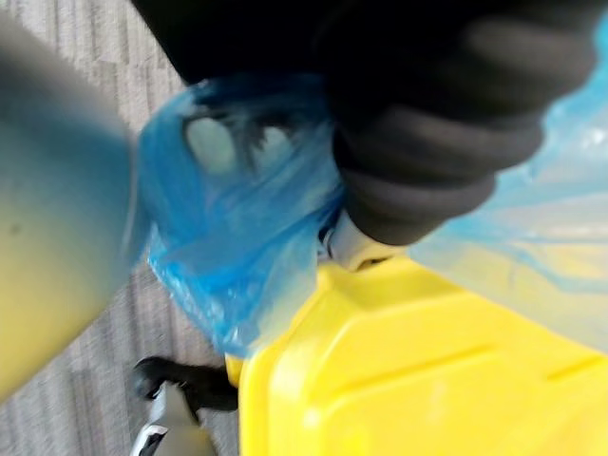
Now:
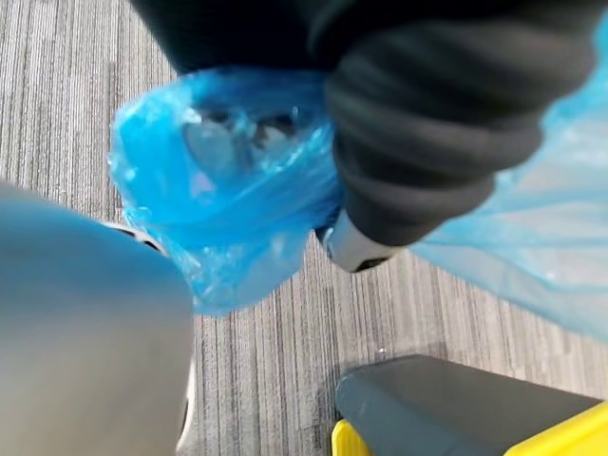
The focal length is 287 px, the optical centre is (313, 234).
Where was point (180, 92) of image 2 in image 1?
moved
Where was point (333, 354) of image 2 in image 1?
hidden
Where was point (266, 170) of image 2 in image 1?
moved
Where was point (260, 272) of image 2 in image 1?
moved
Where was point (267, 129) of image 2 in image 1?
moved
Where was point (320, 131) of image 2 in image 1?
moved
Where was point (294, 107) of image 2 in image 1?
moved
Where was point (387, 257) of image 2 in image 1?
on the gripper
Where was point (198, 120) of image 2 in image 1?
moved
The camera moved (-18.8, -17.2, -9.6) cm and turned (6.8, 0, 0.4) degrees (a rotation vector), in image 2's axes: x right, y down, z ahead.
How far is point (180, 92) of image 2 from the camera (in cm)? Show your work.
Match in image 1: it moved, so can't triangulate
Depth ≈ 7.9 cm
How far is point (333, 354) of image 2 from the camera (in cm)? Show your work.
Match in image 1: hidden, so can't triangulate
Depth ≈ 62.3 cm
